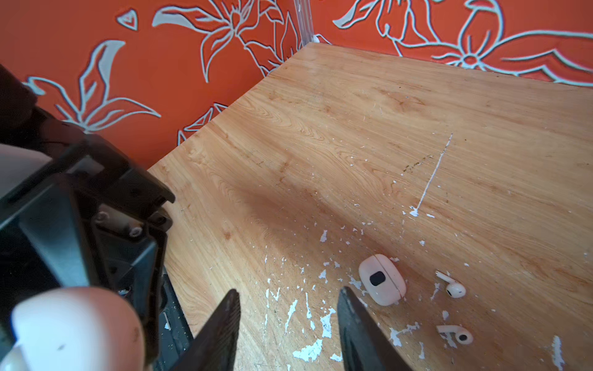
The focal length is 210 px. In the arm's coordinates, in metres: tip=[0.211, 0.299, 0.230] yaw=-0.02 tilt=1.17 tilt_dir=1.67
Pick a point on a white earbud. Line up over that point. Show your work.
White earbud: at (464, 338)
Going straight down, the gripper lands at: (339, 341)
Error right in the image ≈ 0.136 m
Error up in the image ≈ 0.001 m
Image right, in the arm's axes = (cos(yaw), sin(yaw)) = (cos(-0.02), sin(-0.02)) = (1.000, -0.020)
Image up, in the arm's axes = (-sin(yaw), cos(yaw)) = (0.020, 1.000)
Move = error right * image right + error up * image up = 0.136 * (1.000, -0.020) + 0.001 * (0.020, 1.000) = (0.136, -0.002) m
New position = tip + move = (0.211, 0.299) + (0.136, -0.002) = (0.347, 0.297) m
Distance to move = sqrt(0.136^2 + (-0.002)^2) = 0.136 m
Lined up before moving (within 0.02 m)? 0.136 >= 0.02, so no
